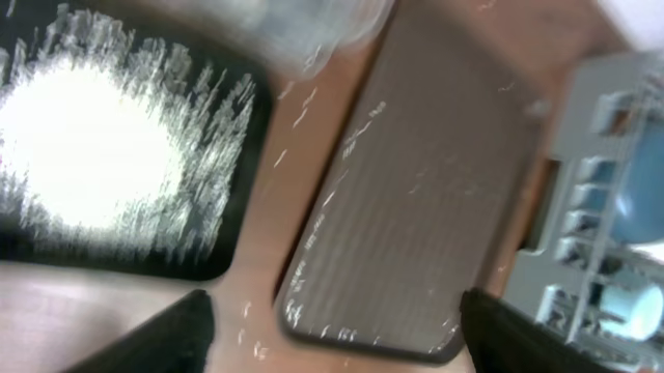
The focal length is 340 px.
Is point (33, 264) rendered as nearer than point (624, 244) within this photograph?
Yes

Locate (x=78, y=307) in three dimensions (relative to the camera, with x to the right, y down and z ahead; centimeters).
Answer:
(-20.3, 9.5, 26.3)

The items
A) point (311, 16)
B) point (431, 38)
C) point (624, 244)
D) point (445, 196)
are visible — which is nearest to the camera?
point (311, 16)

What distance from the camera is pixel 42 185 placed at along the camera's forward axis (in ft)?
0.80

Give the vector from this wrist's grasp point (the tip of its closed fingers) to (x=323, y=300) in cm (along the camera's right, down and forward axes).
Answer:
(-1.2, 9.0, 27.1)

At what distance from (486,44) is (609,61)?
0.21 metres

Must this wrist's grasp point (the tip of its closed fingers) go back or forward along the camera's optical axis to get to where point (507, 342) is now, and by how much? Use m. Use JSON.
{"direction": "back", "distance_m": 0.024}

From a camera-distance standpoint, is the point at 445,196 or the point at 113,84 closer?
the point at 113,84

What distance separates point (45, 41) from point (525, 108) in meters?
0.54

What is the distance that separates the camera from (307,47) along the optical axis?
0.32 meters

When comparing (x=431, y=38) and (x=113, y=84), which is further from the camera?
(x=431, y=38)

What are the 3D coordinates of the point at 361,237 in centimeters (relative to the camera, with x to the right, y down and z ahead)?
(3.0, 5.6, 37.9)

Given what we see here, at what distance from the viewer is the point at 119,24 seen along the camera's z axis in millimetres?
254

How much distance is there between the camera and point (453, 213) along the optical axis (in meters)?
0.44

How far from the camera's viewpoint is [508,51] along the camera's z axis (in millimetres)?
457

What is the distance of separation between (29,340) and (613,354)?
83.7cm

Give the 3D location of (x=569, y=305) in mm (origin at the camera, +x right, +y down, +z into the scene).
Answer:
(316, 158, 449)

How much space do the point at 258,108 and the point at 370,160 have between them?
13.3cm

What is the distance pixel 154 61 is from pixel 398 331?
39.3 centimetres

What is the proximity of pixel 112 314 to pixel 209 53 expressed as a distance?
0.762 ft

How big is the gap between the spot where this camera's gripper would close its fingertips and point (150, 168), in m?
0.24

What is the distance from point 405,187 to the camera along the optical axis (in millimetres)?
399

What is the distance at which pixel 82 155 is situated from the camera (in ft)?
0.83

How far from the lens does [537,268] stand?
1.596 ft

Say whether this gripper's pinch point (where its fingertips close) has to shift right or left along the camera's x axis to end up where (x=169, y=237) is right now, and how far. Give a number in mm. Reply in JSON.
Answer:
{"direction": "left", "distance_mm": 141}

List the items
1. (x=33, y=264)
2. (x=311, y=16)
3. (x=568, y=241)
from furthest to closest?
1. (x=568, y=241)
2. (x=311, y=16)
3. (x=33, y=264)

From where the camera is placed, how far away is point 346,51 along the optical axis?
34.6cm
